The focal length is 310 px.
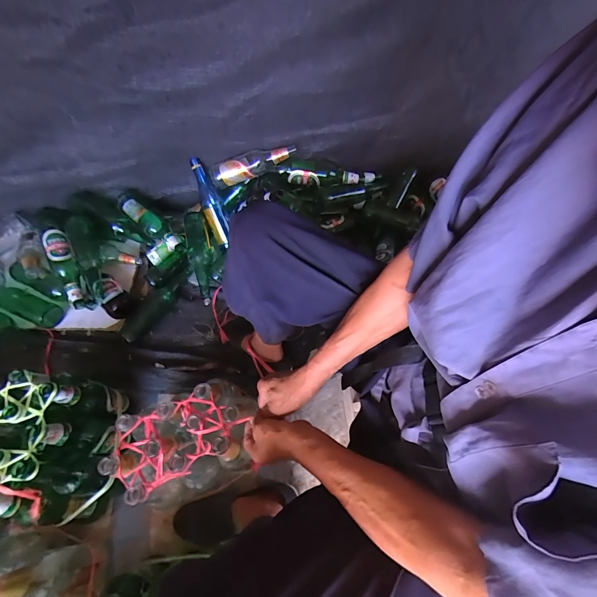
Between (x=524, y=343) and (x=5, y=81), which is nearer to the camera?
(x=524, y=343)

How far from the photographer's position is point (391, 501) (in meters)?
0.304

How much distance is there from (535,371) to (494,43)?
2.960 feet

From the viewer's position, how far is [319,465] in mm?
379

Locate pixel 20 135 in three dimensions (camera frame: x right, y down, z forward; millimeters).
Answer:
(-652, -381, 719)

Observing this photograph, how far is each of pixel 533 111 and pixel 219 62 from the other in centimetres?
66.7

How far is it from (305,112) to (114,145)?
488mm

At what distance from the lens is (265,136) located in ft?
2.775

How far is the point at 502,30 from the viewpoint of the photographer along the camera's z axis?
0.718 m

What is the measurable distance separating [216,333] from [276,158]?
0.517m

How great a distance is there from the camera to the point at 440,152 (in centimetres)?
95.7

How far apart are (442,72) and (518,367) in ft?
2.864

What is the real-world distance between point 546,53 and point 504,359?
94.9 cm

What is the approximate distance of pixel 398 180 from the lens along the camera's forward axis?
3.289 feet

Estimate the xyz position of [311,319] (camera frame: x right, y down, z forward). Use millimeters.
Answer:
(21, 35, 501)

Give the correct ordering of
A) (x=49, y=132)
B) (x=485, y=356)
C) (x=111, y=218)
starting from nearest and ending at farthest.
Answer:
(x=485, y=356) < (x=49, y=132) < (x=111, y=218)

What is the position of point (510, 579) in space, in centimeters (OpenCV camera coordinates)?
(14.8, 19.6, 21.4)

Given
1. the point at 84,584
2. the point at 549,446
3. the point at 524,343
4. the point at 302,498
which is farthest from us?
the point at 84,584

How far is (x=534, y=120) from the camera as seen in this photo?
0.725 ft

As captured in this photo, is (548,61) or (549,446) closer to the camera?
(549,446)

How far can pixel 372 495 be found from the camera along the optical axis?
32.0cm

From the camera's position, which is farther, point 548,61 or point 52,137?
point 52,137

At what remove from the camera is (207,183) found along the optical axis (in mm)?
921
